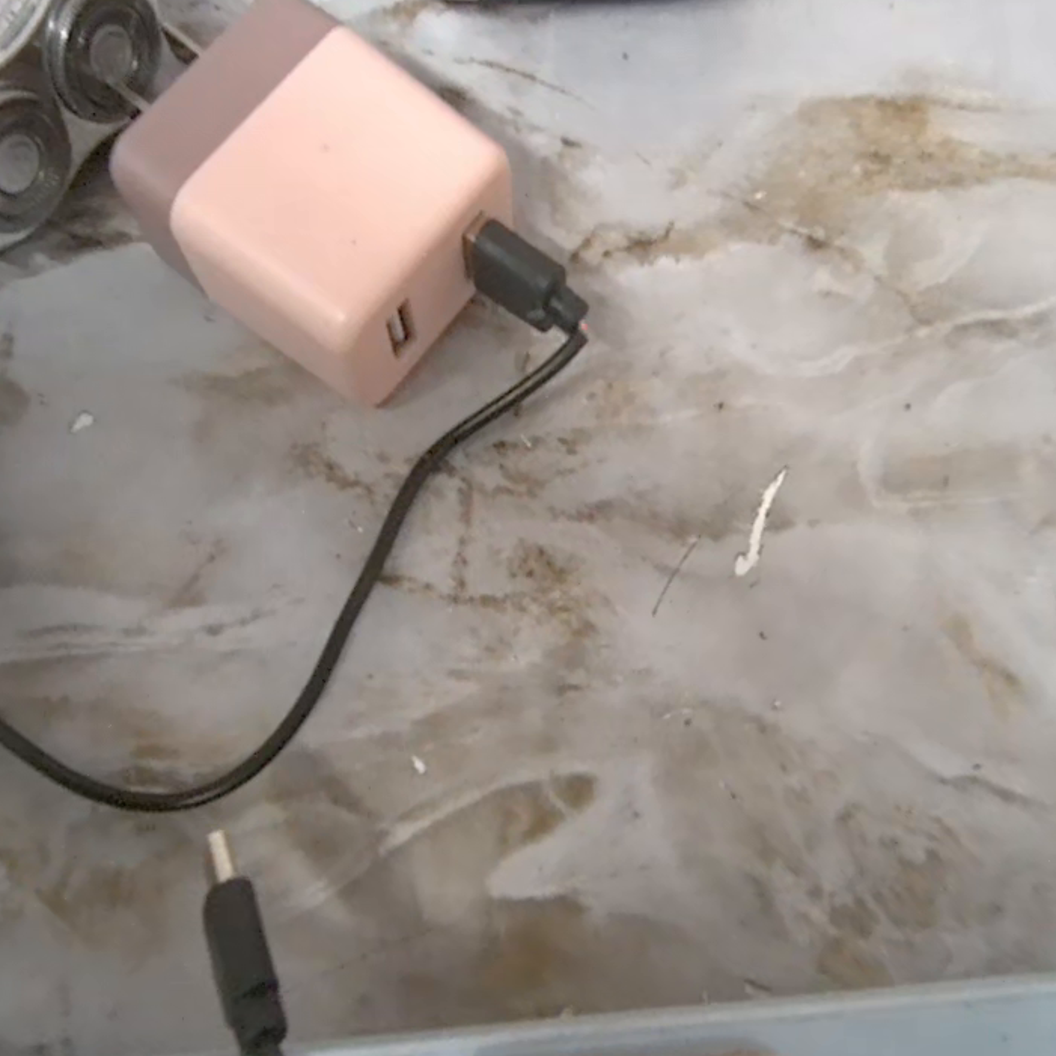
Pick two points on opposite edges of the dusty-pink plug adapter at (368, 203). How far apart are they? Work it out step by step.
Physical size ≈ 4.2 cm
Edge pixels: (262, 336), (448, 105)
Size in pixels = √((448 - 262)² + (336 - 105)²) = 297 px
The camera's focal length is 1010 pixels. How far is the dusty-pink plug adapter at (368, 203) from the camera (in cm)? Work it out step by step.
Distance = focal length · physical size / size in pixels = 1010 · 4.2 / 297 = 14.3 cm
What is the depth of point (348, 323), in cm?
14.3
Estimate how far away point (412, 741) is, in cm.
15.2
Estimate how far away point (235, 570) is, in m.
0.158
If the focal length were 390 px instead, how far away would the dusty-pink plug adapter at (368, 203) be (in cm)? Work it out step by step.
Distance = focal length · physical size / size in pixels = 390 · 4.2 / 297 = 5.5 cm
